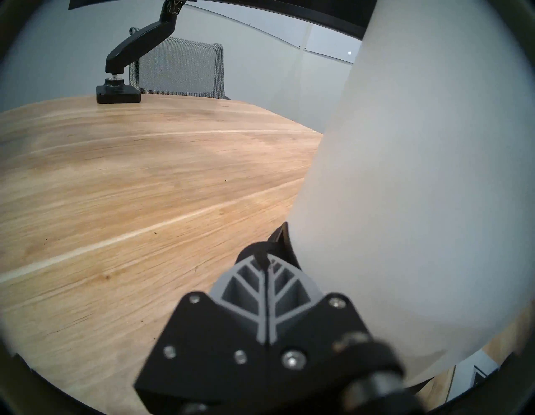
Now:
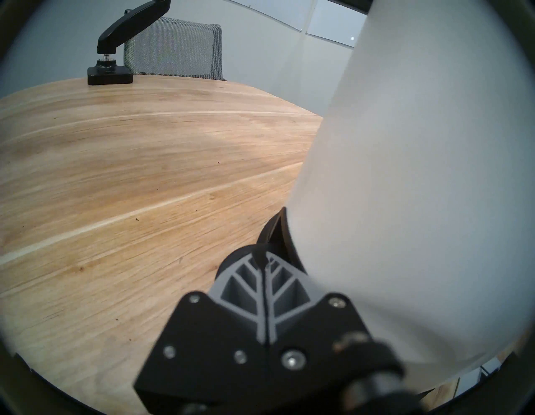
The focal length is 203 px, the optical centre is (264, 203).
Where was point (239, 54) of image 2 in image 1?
[240, 72]
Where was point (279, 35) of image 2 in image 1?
[278, 52]
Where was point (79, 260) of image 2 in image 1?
[105, 270]
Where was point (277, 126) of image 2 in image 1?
[278, 144]
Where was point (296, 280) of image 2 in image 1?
[297, 281]
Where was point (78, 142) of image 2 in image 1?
[95, 160]
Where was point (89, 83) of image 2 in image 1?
[99, 101]
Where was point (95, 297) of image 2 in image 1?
[122, 301]
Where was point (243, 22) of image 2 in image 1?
[243, 40]
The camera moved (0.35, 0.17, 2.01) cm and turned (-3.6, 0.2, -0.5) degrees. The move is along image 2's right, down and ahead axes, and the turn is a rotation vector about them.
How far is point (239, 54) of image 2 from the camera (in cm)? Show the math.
Match in image 1: (240, 72)
Lens distortion: too large to triangulate
Depth ≈ 173.0 cm
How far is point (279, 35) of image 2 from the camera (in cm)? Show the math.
Match in image 1: (278, 52)
Lens distortion: too large to triangulate
Depth ≈ 175.5 cm
